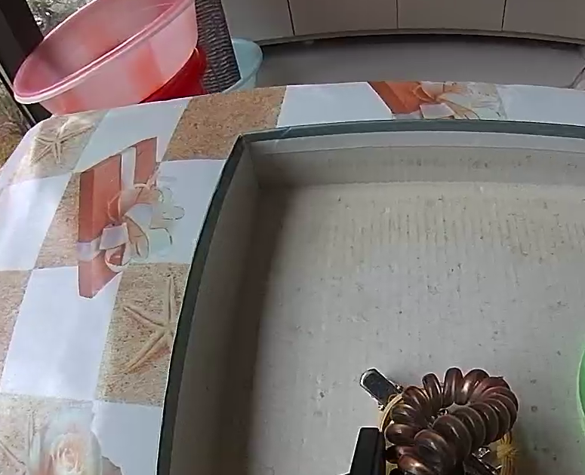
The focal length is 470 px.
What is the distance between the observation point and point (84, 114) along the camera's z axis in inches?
12.06

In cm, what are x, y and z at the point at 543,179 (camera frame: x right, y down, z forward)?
(11.3, -3.1, 19.1)

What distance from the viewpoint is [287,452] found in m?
0.15

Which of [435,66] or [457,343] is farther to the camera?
[435,66]

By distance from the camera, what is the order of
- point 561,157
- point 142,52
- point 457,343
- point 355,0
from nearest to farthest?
point 457,343 < point 561,157 < point 142,52 < point 355,0

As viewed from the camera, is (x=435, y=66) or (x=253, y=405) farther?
(x=435, y=66)

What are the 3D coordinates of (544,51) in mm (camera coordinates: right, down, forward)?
(699, -592, 1169)

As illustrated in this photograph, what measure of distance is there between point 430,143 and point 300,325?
9.4 cm

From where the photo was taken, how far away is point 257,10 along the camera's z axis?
1.23 meters

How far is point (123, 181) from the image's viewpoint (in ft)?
0.83

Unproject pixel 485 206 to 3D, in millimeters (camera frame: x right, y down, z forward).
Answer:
(83, -16, 192)

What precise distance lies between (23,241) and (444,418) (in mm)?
246

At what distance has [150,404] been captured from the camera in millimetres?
173

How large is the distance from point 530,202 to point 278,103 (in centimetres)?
15.6

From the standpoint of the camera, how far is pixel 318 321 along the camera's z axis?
17.7cm

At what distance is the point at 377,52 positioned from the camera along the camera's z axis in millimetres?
1267

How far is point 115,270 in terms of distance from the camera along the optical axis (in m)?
0.21

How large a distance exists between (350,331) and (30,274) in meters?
0.18

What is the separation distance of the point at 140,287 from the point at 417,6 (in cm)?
120.5

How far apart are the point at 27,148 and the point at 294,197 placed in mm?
218

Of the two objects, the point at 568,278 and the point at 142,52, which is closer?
the point at 568,278

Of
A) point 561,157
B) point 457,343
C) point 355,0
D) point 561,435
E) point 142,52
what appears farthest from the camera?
point 355,0

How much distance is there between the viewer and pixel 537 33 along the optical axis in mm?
1109
